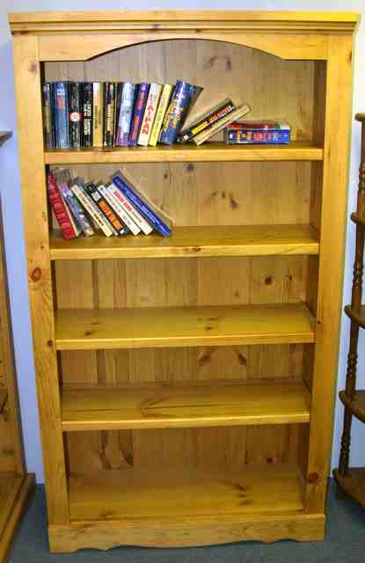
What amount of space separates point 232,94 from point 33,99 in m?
0.67

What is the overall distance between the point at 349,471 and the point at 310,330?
2.48ft

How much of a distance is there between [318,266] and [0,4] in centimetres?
130

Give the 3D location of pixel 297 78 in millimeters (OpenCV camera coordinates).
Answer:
(377, -663, 2145)

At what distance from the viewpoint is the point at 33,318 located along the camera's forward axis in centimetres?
202

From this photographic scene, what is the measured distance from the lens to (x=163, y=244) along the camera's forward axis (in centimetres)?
201

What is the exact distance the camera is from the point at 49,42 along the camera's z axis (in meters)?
1.81

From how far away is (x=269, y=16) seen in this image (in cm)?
178

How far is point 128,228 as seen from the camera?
2107 mm

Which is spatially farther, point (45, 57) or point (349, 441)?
point (349, 441)

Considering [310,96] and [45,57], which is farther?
[310,96]

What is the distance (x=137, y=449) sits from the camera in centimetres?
249

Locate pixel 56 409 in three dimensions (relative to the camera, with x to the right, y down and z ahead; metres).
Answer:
(-0.40, 0.41, 2.11)

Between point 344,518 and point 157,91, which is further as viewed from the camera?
point 344,518

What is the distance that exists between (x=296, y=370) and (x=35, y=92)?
1.33 metres

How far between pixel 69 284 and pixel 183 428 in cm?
70

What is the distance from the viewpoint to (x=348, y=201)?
2.30 m

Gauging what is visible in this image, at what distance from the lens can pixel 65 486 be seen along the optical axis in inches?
86.3

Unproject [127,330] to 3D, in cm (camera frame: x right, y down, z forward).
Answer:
(-18, 16, 212)

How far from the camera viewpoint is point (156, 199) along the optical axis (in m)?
2.22

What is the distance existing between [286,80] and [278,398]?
1.07 metres
